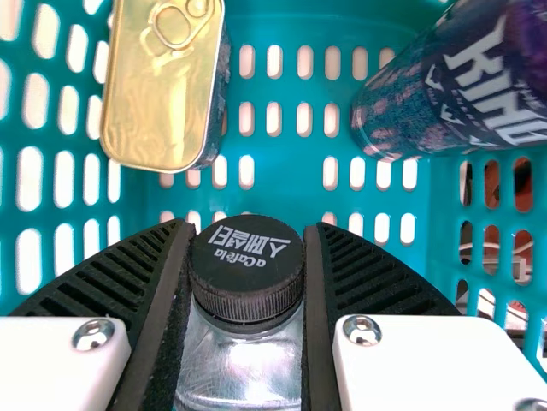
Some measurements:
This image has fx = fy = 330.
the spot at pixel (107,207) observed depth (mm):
183
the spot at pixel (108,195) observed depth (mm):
185
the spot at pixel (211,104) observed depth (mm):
172
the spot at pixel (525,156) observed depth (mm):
150
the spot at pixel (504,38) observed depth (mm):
80
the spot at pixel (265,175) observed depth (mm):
221
